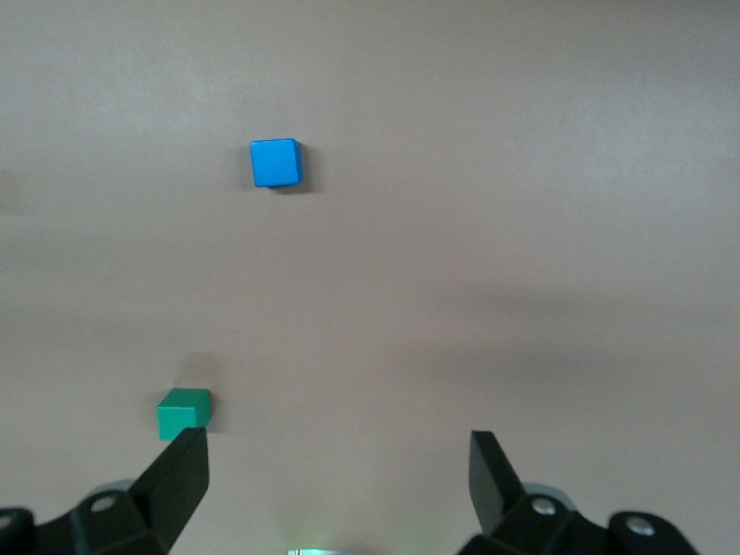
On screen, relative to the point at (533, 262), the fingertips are lower.
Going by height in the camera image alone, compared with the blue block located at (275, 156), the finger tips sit lower.
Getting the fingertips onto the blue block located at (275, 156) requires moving 9cm to the left, 15cm up and 34cm forward.
